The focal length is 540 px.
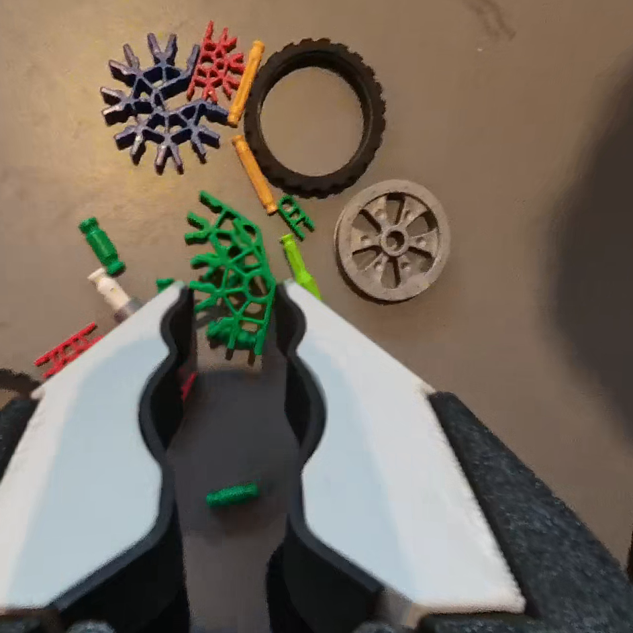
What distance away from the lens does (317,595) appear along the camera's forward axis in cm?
7.2

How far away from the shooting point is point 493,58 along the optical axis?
0.632ft

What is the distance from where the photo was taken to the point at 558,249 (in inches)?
8.10

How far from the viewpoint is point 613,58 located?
8.04 inches

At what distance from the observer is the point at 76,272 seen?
6.37 inches

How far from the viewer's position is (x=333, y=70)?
17.9 cm

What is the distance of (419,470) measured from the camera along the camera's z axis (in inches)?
3.21

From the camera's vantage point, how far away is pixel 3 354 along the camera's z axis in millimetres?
157
